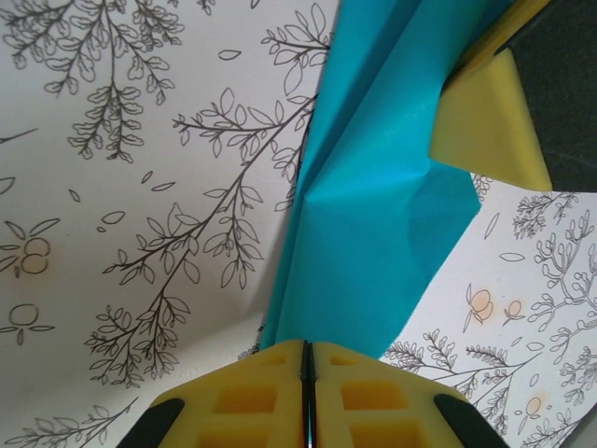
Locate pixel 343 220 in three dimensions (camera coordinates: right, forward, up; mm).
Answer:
(13, 109, 1)

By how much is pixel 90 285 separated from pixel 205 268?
0.03 meters

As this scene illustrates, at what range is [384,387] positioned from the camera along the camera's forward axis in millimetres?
69

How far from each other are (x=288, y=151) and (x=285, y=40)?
0.096 ft

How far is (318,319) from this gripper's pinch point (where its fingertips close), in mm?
18

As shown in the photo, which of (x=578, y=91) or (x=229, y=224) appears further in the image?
(x=229, y=224)

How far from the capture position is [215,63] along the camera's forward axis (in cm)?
9.2

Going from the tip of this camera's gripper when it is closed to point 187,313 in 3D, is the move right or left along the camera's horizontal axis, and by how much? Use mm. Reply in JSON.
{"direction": "left", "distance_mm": 34}

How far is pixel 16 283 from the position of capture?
0.278 ft

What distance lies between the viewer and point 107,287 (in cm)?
9.2

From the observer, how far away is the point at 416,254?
0.393 feet

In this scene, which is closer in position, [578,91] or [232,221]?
[578,91]

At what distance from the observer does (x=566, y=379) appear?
17.2cm

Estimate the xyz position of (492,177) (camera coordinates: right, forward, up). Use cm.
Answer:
(5.0, 9.5, 1.2)

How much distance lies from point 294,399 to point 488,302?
0.11 metres

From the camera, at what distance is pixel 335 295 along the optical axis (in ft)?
0.36

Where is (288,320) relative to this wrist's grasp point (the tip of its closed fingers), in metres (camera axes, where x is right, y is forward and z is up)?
(-0.006, 0.017, 0.005)

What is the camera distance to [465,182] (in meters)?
0.12

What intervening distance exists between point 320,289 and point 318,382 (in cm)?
4.2

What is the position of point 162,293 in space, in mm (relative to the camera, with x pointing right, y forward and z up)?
(-37, 97, -18)

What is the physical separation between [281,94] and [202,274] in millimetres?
54

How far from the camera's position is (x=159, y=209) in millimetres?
93

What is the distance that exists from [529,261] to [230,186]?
0.412ft

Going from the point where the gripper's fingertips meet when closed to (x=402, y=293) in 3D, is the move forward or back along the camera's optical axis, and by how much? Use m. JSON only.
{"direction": "forward", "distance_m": 0.027}

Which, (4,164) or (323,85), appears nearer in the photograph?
(4,164)
